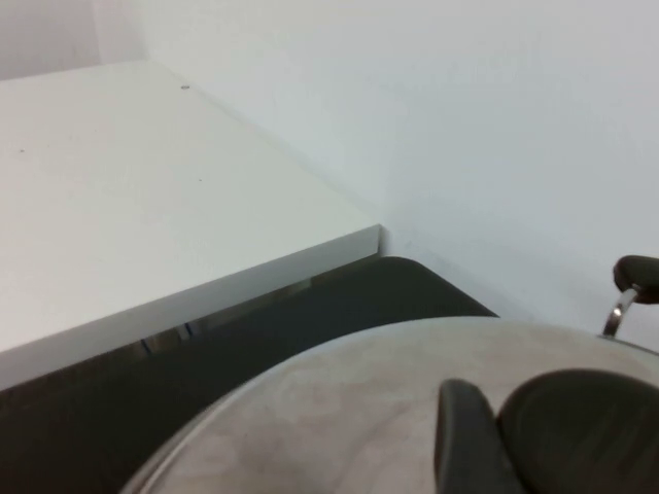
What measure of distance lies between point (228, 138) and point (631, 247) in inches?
20.22

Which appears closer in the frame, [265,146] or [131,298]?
[131,298]

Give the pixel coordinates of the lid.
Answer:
(341,412)

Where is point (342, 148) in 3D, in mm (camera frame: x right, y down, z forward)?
(15, -113, 629)

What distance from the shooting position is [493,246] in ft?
1.627

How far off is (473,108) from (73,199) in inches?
15.97

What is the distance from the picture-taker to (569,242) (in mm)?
434

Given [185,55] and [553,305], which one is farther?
[185,55]

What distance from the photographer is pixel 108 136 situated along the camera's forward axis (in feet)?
2.522

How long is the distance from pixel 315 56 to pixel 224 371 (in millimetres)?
348

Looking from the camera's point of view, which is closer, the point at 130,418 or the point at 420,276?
the point at 130,418

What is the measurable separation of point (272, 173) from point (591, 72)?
38.9 cm

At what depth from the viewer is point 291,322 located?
449 millimetres

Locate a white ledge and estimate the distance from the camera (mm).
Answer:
(153, 207), 627 mm

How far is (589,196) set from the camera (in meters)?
0.409

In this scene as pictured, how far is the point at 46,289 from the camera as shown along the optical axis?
51.3 cm

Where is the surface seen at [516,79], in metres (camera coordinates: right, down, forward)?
(0.128, -0.123, 0.426)

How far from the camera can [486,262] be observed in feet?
1.665

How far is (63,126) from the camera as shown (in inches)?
31.22
